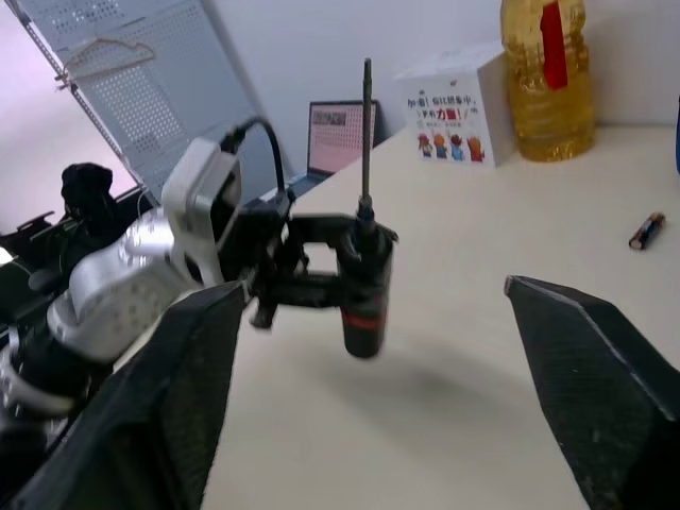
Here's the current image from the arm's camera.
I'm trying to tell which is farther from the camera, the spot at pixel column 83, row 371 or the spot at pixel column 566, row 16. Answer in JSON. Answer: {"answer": "spot at pixel column 566, row 16"}
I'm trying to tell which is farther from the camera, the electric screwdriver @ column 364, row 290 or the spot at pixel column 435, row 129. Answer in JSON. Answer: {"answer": "spot at pixel column 435, row 129"}
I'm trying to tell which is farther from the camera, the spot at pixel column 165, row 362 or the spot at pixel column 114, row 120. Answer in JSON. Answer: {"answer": "spot at pixel column 114, row 120"}
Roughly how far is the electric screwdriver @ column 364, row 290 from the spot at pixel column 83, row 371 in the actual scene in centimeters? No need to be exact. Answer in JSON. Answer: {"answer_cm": 22}
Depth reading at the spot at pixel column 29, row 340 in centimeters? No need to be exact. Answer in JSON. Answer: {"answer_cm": 30}
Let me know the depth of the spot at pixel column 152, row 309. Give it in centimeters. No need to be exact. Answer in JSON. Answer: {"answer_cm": 30}
